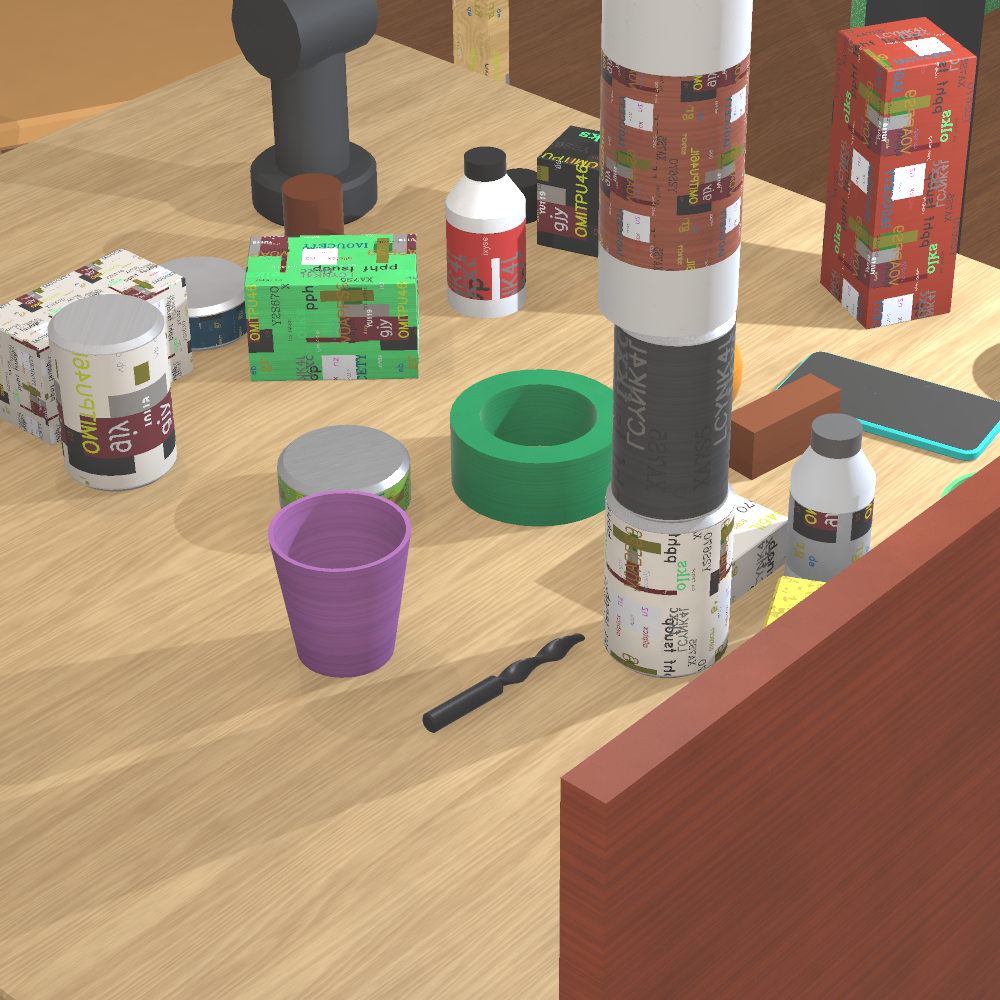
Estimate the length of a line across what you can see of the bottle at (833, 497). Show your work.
True size ≈ 5.0 cm
Endpoints: (789, 494), (873, 501)
Size in pixels = √((873 - 789)² + (501 - 494)²) = 84 px
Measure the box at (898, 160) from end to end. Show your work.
True size ≈ 21.5 cm
Endpoints: (887, 324), (909, 19)
Size in pixels = √((909 - 887)² + (324 - 19)²) = 306 px
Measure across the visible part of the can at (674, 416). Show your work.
True size ≈ 6.4 cm
Endpoints: (613, 415), (730, 418)
Size in pixels = √((730 - 613)² + (418 - 415)²) = 117 px
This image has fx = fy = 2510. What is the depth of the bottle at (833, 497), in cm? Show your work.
Depth = focal length · true size / size in pixels = 2510 · 5.0 / 84 = 149.4 cm
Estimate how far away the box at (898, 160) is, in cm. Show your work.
Depth = focal length · true size / size in pixels = 2510 · 21.5 / 306 = 176.4 cm
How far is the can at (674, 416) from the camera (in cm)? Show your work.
Depth = focal length · true size / size in pixels = 2510 · 6.4 / 117 = 137.3 cm
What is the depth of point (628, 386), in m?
1.37
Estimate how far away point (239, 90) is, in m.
2.15
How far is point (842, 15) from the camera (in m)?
3.98
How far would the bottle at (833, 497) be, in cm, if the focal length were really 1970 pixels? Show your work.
Depth = focal length · true size / size in pixels = 1970 · 5.0 / 84 = 117.3 cm
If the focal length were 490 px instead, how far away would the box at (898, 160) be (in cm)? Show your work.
Depth = focal length · true size / size in pixels = 490 · 21.5 / 306 = 34.4 cm
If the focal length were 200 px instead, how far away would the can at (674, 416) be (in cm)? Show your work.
Depth = focal length · true size / size in pixels = 200 · 6.4 / 117 = 10.9 cm
